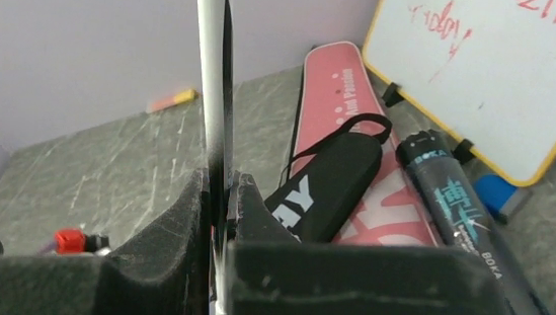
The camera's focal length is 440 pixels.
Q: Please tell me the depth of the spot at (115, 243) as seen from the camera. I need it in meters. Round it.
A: 0.74 m
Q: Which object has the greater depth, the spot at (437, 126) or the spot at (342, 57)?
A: the spot at (342, 57)
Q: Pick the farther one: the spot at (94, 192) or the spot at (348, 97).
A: the spot at (94, 192)
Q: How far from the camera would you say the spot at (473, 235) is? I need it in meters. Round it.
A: 0.47 m
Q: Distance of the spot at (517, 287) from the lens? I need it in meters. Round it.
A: 0.44 m
